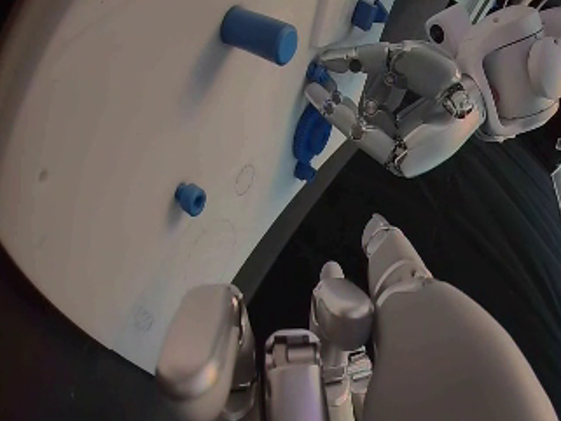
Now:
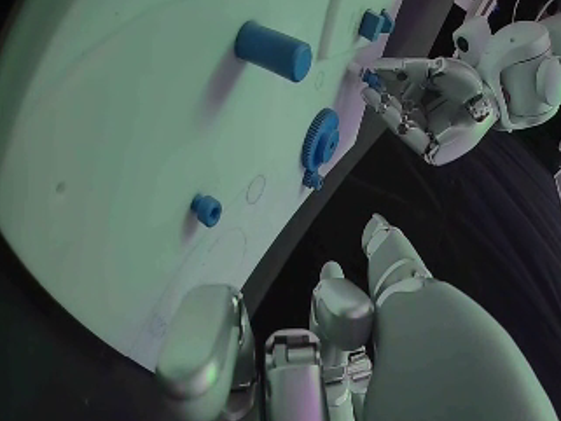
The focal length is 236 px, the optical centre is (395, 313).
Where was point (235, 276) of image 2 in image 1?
[224, 270]
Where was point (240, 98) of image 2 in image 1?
[226, 84]
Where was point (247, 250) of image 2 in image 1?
[236, 243]
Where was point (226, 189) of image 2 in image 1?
[212, 178]
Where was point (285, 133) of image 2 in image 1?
[275, 122]
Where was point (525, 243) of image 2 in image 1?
[521, 242]
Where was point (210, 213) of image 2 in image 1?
[194, 202]
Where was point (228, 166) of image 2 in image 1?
[214, 155]
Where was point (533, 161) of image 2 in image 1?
[531, 159]
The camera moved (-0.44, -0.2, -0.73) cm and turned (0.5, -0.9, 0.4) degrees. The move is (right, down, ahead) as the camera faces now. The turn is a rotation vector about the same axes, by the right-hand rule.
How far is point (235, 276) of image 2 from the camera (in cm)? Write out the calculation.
Match in image 1: (224, 270)
Lens distortion: too large to triangulate
Depth ≈ 20.1 cm
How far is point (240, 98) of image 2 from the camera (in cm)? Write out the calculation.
Match in image 1: (226, 84)
Lens distortion: too large to triangulate
Depth ≈ 9.9 cm
